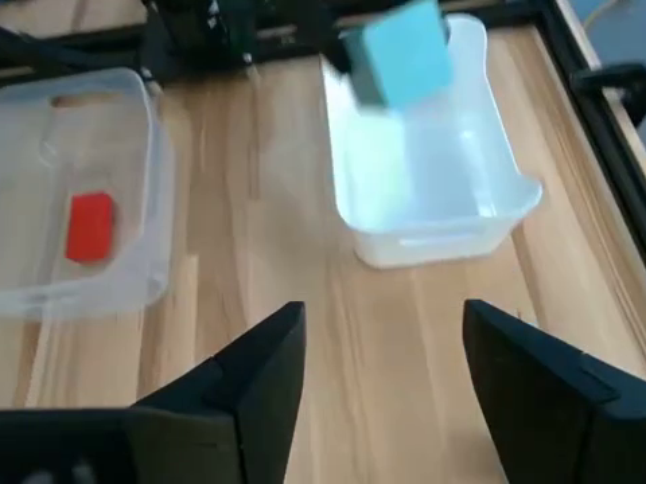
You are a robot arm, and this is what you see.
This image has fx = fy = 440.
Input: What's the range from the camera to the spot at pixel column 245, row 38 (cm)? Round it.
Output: roughly 46 centimetres
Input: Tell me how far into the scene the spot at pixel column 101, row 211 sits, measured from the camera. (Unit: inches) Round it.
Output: roughly 16 inches
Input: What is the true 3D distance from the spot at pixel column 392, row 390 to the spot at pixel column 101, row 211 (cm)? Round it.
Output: roughly 30 centimetres
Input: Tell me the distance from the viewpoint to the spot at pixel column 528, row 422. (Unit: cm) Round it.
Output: roughly 7 centimetres
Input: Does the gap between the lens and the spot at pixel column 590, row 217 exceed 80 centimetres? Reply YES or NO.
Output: NO
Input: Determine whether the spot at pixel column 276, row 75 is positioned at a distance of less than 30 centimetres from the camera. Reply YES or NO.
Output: NO
